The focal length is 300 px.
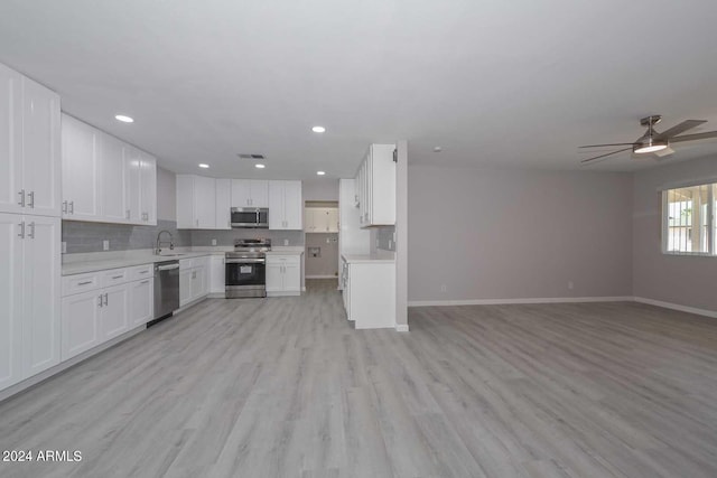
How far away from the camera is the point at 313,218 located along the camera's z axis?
9391 millimetres

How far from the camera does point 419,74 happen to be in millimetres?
2348

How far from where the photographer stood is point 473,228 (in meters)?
5.59

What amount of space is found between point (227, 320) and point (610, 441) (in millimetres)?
4304

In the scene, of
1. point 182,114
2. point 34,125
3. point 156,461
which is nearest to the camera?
point 156,461

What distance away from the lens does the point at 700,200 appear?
4.93 metres

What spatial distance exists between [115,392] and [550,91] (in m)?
4.36

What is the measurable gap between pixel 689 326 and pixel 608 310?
3.23 feet

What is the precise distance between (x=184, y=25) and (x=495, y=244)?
17.8ft

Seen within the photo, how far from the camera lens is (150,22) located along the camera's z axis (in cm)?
178

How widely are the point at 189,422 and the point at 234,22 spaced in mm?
2511

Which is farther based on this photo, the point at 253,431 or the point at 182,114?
the point at 182,114

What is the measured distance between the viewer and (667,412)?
2.13m

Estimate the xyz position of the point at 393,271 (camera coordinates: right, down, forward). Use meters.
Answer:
(0.48, 0.44, 4.10)

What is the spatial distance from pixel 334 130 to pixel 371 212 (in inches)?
45.6

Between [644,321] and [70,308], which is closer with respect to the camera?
[70,308]

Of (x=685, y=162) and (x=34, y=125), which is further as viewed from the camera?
(x=685, y=162)

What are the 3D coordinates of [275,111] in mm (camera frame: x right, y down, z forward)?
(-827, -1266, 3018)

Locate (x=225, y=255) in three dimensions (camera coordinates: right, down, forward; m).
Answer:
(-2.59, 0.33, 5.94)

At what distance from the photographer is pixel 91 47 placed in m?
2.02

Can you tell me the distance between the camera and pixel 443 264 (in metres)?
5.50

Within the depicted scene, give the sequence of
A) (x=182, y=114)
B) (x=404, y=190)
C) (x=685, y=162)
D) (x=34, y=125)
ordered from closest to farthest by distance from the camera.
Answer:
1. (x=34, y=125)
2. (x=182, y=114)
3. (x=404, y=190)
4. (x=685, y=162)

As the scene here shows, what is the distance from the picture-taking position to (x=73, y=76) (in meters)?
2.39
